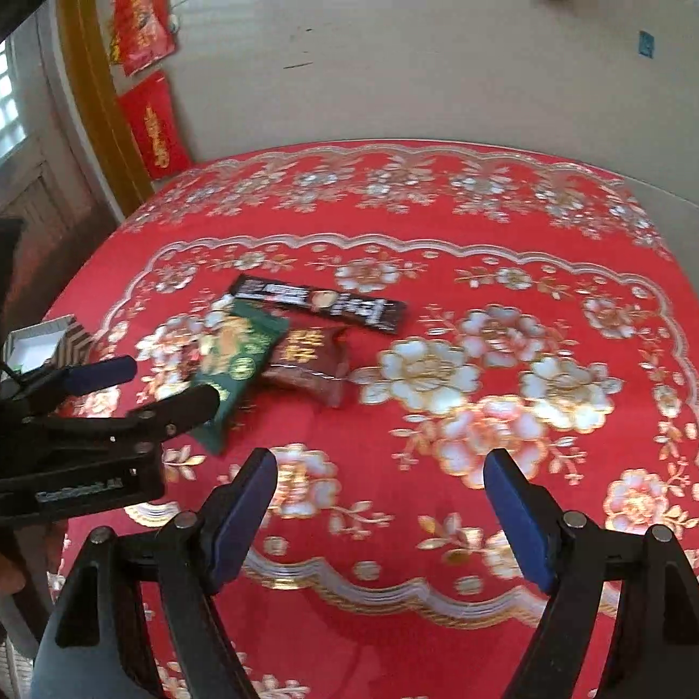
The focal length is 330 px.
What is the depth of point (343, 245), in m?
0.282
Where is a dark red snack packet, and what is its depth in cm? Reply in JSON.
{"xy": [309, 360], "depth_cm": 18.3}
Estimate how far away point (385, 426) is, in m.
0.183
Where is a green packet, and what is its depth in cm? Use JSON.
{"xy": [235, 352], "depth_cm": 19.2}
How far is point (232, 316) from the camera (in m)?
0.206
